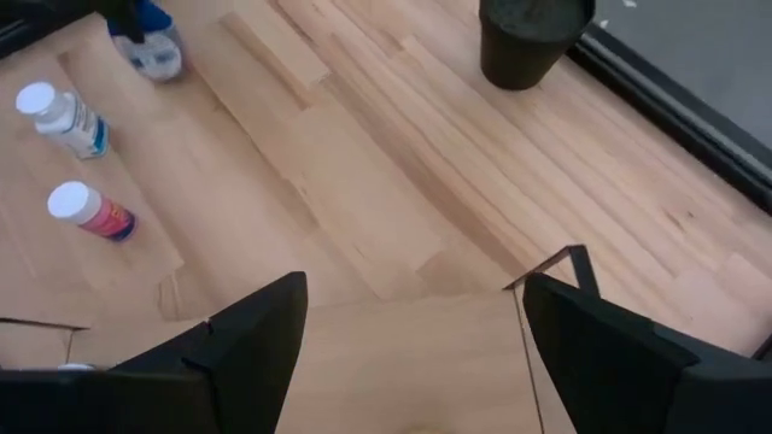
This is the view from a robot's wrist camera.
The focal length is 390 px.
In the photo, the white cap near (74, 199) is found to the left of the gripper.
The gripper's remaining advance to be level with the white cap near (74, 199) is 25.1 cm.
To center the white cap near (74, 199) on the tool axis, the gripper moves 30.1 cm to the left and 5.4 cm down.
